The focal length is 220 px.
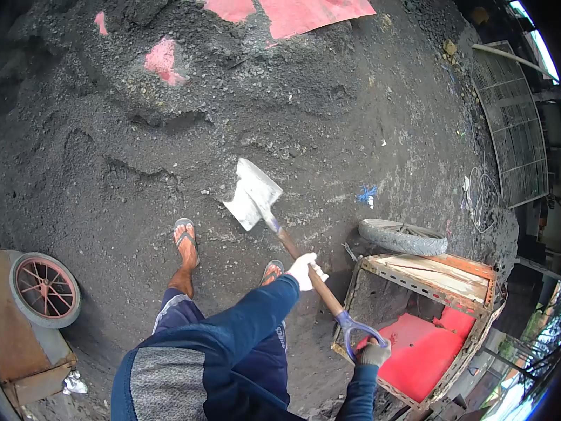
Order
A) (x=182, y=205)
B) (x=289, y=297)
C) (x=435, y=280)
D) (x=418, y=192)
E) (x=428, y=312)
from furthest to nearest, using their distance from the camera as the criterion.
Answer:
(x=418, y=192)
(x=428, y=312)
(x=182, y=205)
(x=435, y=280)
(x=289, y=297)

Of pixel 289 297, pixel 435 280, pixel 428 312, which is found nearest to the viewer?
pixel 289 297

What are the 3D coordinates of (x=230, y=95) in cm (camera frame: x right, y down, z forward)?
(-19.8, -47.2, 78.0)

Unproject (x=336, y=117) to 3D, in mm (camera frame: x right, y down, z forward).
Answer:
(330, -533, 1133)

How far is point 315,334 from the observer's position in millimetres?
1295

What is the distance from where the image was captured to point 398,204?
136.2 cm

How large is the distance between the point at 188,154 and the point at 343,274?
1.10m

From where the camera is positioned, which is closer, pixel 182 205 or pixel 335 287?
pixel 182 205

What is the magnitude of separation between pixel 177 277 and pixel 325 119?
1064mm

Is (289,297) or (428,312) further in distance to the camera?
(428,312)

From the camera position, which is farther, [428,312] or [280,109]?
[428,312]

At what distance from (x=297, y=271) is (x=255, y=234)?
1.661 ft

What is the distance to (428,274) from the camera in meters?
0.68

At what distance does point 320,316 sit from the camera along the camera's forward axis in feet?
4.23

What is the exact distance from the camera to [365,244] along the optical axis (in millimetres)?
1321

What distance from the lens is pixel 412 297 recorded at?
1.22m

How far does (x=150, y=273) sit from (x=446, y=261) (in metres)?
1.54

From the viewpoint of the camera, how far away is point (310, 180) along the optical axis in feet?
3.87

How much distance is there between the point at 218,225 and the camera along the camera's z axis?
3.385 feet

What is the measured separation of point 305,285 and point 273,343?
0.23 m

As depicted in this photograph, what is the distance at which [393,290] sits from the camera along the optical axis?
106.2cm

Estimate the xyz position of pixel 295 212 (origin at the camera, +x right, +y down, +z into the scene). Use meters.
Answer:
(0.081, 0.012, 1.160)

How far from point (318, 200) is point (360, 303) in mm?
605
